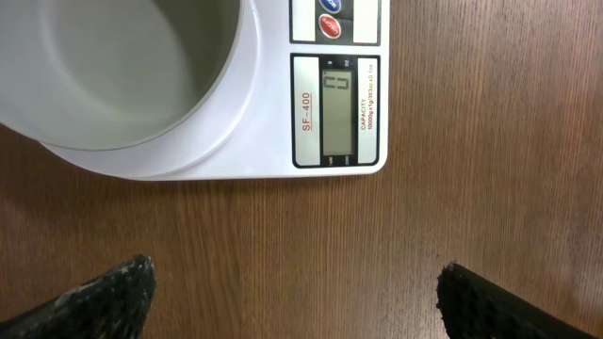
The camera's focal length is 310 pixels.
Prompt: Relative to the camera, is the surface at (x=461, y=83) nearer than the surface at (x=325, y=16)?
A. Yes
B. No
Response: B.

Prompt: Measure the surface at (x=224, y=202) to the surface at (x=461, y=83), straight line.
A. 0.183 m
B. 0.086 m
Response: A.

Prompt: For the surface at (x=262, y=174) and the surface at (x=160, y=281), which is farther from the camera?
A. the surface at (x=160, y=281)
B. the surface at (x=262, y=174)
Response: A.

